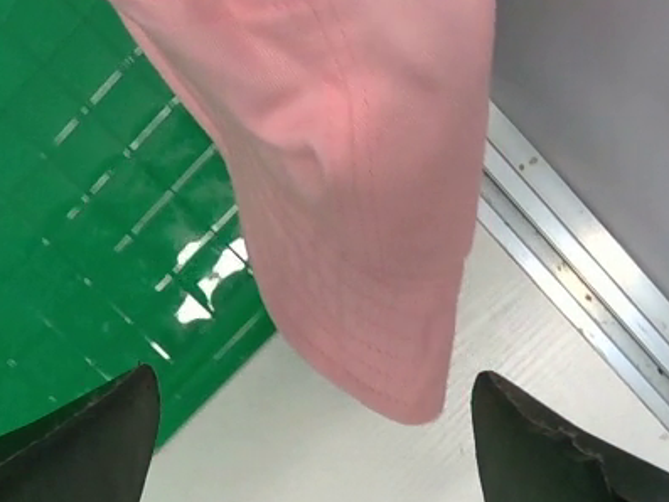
Tell which is farther away: the spot at (395, 71) or the spot at (105, 325).
Answer: spot at (105, 325)
Where along the depth axis is the spot at (339, 371), counting from the camera? Report lengths in cm. Digits only.
Answer: 20.9
The spot at (420, 334) is how far from the spot at (12, 39)? Report lengths in cm. Digits only.
Answer: 22.9
dist the spot at (223, 49) to the spot at (541, 165)? Report lengths in cm. Digits only.
Answer: 19.0
Can you tell how far the spot at (12, 39) is from the camera? Report lengths in cm. Digits only.
Answer: 29.6
Given the spot at (420, 334) and the spot at (223, 49), return the one farther from the camera.
Answer: spot at (420, 334)
Estimate how far from the lens the spot at (541, 165) is. Report lengths in cm. Digits only.
Answer: 30.4
Roughly how far is the spot at (395, 71) from the spot at (339, 371) in the actual scene? Report lengths in cm. Digits only.
Answer: 9.5
